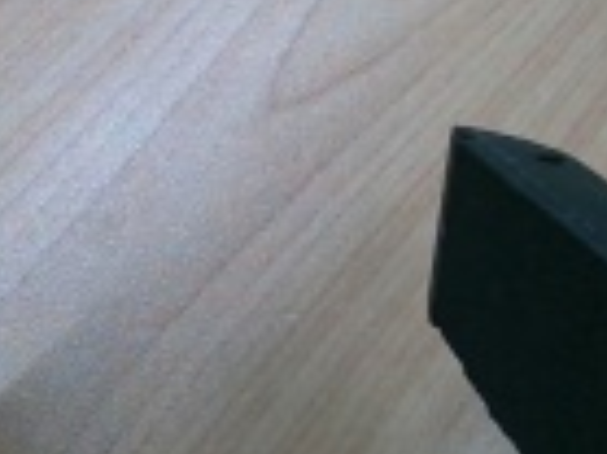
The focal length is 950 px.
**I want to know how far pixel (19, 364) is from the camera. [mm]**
~121 mm

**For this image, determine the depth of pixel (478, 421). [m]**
~0.13 m

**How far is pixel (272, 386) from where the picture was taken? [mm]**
~126 mm

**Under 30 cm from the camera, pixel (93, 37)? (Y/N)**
Y

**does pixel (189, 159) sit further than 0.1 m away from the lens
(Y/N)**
Y

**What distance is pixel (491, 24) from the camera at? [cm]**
~16 cm

